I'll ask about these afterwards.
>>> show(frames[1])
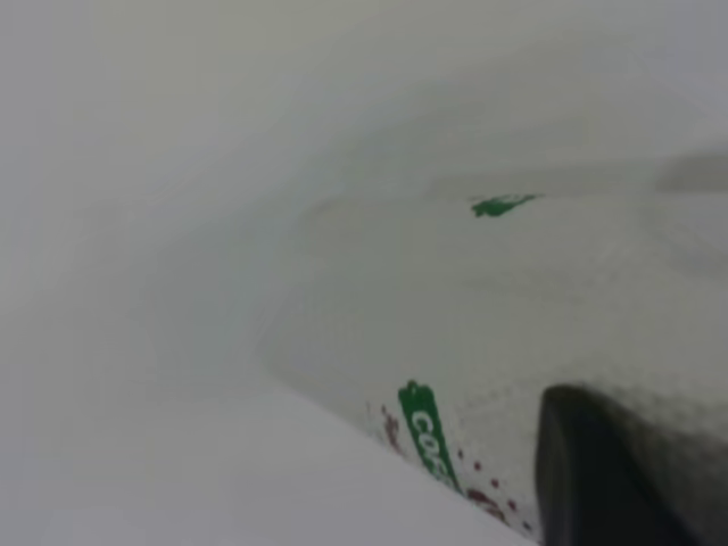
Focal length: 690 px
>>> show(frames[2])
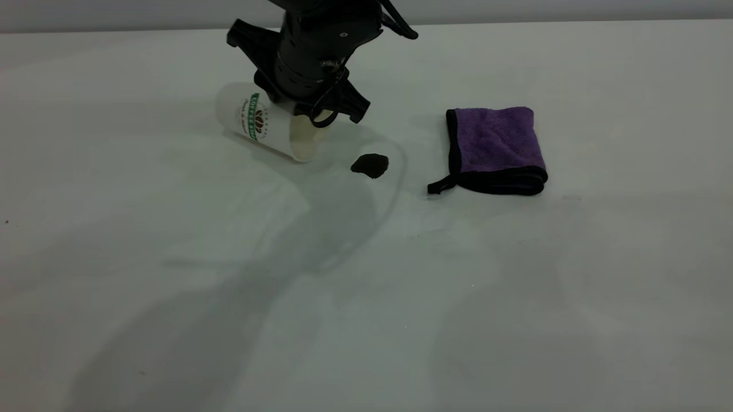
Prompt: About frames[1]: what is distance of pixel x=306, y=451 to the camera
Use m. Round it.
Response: 0.26

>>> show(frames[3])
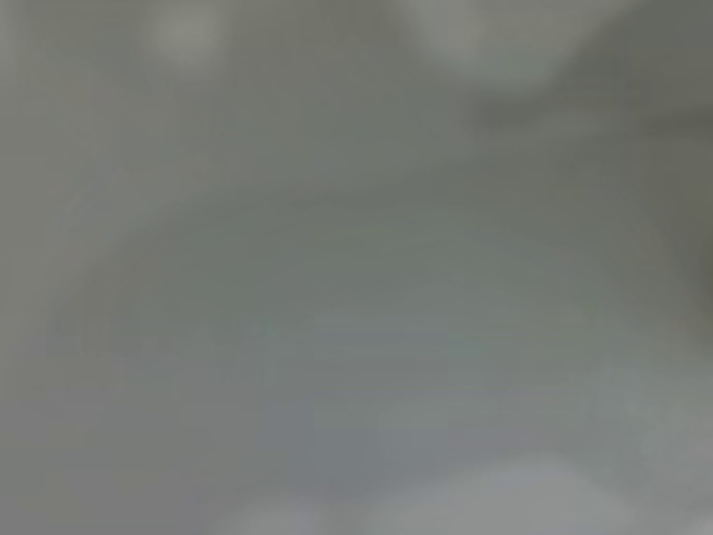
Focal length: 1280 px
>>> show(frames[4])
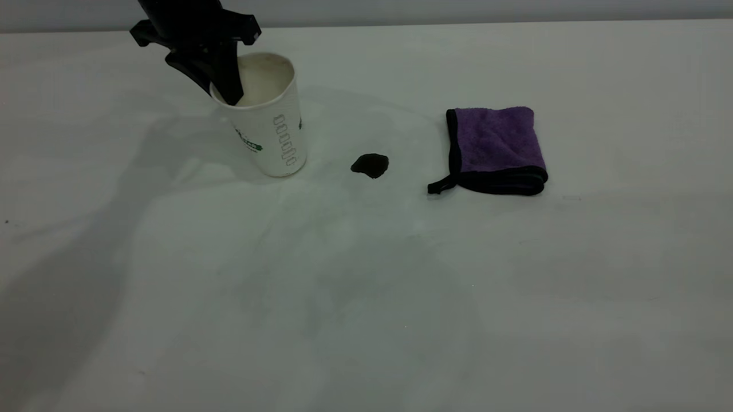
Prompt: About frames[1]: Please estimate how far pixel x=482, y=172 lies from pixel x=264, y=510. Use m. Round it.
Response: 0.15

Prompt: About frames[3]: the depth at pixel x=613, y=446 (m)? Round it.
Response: 0.23

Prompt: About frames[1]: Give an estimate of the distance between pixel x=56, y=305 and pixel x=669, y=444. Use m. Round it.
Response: 0.29

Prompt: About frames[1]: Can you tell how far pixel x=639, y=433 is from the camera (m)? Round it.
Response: 0.11

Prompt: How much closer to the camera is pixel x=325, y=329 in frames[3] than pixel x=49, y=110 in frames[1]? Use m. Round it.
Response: 0.11

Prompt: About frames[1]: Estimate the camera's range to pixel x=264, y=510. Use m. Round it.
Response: 0.27

